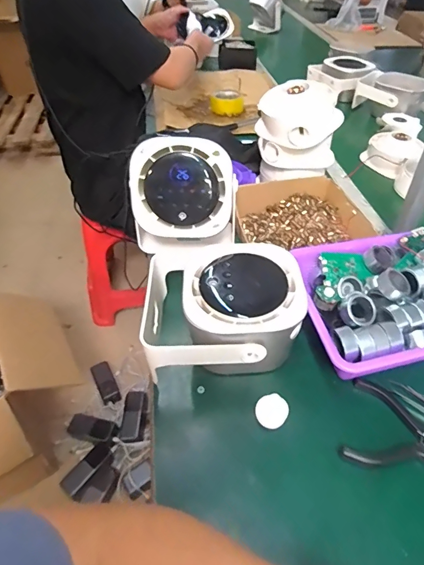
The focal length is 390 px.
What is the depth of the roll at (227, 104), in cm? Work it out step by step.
Endpoints: (209, 104), (244, 104)
Actual size ≈ 9.9 cm
Size in pixels = 244 - 209 = 35 px
Depth = focal length × actual size / size in pixels = 390 × 9.9 / 35 = 110.3 cm
